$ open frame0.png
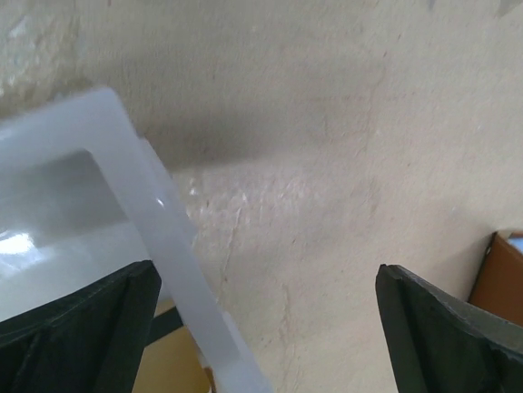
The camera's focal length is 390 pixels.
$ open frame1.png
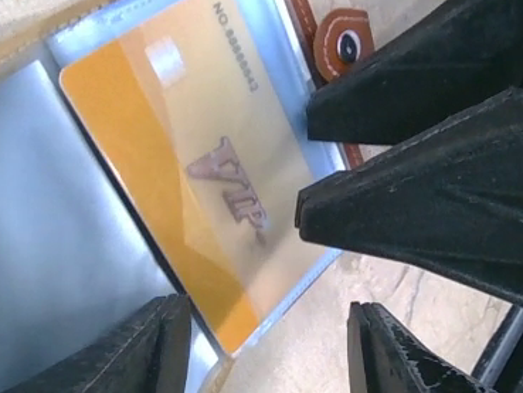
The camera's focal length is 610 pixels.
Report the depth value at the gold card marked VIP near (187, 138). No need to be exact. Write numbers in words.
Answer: Sixteen centimetres.
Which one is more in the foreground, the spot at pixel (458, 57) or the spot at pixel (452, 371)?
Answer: The spot at pixel (452, 371).
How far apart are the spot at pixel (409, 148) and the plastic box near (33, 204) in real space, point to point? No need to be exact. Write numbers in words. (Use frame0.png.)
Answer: Nineteen centimetres.
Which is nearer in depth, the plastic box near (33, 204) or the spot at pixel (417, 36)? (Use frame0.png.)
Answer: The plastic box near (33, 204).
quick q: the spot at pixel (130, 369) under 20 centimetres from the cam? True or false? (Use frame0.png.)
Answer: True.
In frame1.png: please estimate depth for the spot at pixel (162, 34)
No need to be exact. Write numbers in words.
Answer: Sixteen centimetres.
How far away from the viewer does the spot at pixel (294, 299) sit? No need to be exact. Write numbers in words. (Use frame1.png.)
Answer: Nineteen centimetres.
